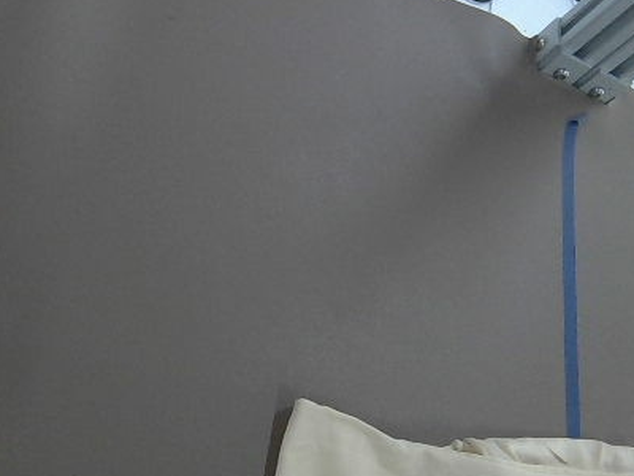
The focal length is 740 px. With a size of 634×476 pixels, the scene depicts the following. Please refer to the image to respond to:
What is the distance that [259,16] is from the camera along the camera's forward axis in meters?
0.44

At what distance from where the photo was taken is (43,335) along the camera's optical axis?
307 mm

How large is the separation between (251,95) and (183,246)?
4.13 inches

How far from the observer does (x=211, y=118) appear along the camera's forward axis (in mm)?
396

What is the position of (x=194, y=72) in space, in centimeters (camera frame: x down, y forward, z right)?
(-8.9, 40.3, -6.7)

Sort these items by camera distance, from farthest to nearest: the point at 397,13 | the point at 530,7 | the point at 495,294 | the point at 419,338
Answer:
the point at 530,7 → the point at 397,13 → the point at 495,294 → the point at 419,338

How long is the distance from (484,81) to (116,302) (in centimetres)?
30.1

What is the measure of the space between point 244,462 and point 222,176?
14.6 centimetres

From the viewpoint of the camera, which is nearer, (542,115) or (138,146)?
(138,146)

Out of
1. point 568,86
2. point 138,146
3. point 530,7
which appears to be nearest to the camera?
point 138,146

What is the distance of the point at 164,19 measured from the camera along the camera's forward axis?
16.07 inches

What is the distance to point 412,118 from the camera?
464mm

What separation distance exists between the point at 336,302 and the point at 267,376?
59 mm

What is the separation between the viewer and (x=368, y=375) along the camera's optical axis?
373 mm

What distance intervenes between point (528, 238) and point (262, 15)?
0.21m

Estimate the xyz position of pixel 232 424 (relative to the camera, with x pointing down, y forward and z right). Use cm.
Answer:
(8.5, 32.9, -3.8)

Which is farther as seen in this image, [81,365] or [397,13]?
[397,13]

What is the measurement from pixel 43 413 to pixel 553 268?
1.032 ft

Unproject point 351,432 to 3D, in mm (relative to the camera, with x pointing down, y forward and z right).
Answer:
(93, 351, 16)

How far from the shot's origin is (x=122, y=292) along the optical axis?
0.33 metres

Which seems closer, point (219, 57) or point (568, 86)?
point (219, 57)

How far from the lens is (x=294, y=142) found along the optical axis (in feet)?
1.36

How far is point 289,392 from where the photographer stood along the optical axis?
0.35 meters
